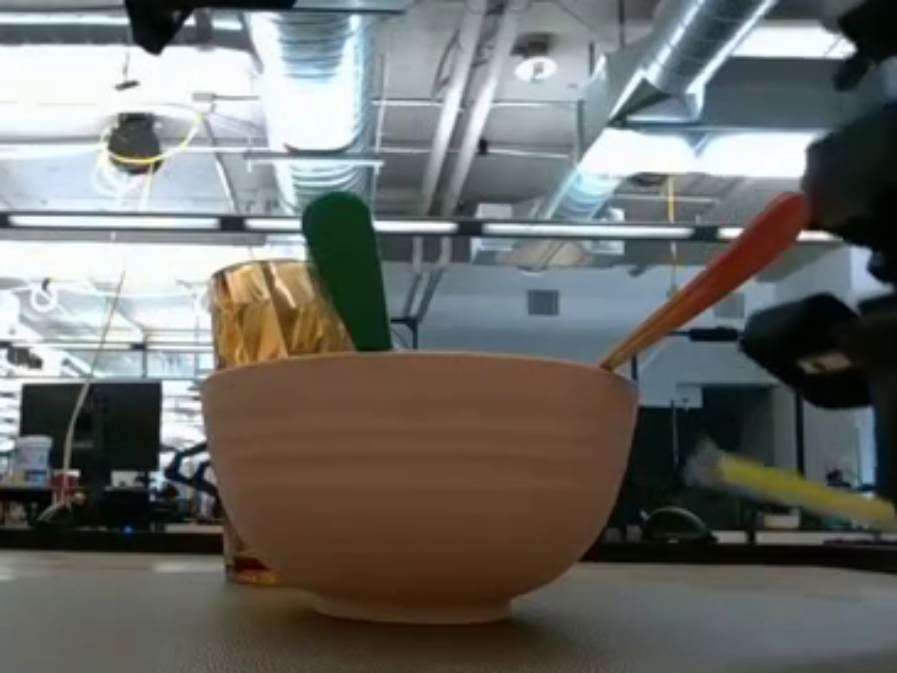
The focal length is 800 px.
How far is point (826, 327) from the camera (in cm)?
34.9
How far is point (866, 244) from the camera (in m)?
0.304
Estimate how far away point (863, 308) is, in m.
0.316
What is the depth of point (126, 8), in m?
0.445
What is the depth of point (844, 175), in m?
0.274
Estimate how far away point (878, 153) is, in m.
0.262
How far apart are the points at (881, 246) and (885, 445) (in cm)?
7.8
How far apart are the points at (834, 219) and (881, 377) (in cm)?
6.1
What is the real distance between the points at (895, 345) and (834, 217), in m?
0.051
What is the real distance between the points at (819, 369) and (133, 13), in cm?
39.7
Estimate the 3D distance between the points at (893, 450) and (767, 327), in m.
0.088
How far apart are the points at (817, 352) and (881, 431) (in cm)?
7.8
